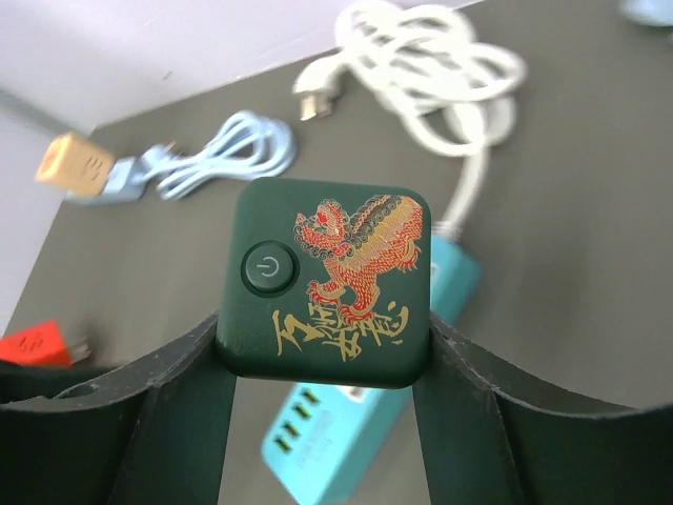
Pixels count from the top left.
Question: Is pulling the teal power strip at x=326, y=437 to the left in the photo a way to move it away from the yellow cube at x=76, y=165?
Answer: no

Question: Which side of the dark green plug needs a block so the yellow cube at x=76, y=165 can't slide sideways into it, right or left, from the camera's view?
Answer: left

Question: Which fits the blank to make this true, farther from or closer to: 'the yellow cube at x=76, y=165 is ___ the camera than the teal power strip'?
Answer: farther from

